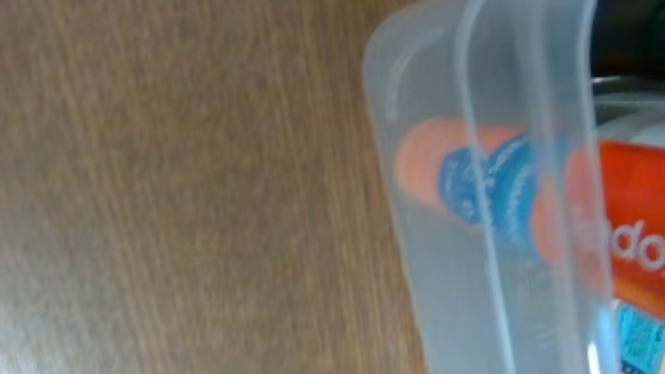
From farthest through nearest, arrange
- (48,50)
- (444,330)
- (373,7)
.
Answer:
(444,330)
(373,7)
(48,50)

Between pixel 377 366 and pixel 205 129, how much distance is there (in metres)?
0.100

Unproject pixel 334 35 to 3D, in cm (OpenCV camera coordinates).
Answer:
(0.0, -4.4, 16.5)

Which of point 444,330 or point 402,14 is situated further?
point 444,330

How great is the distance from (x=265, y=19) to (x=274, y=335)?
3.81 inches

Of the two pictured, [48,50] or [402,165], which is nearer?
[48,50]

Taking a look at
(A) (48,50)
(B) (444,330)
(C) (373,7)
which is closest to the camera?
(A) (48,50)

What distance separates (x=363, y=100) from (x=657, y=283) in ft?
0.306

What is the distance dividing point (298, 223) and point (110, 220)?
5.5 cm

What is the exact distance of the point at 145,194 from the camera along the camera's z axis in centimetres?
15.7

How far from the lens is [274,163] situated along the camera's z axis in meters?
0.167

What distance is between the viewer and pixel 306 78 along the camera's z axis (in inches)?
6.50

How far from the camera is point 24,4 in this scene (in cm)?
14.0

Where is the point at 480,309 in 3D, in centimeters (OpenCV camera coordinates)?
(5.2, 4.4, 19.8)

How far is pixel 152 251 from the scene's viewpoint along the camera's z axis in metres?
0.161

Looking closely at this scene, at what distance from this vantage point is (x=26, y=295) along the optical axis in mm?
152

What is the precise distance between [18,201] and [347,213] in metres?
0.096

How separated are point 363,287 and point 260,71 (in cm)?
7.7

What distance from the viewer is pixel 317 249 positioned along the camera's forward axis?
0.579 ft

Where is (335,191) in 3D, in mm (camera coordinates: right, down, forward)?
(1, 2, 174)

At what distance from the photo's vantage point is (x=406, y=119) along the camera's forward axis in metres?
0.173

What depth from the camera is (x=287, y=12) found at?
0.160 m
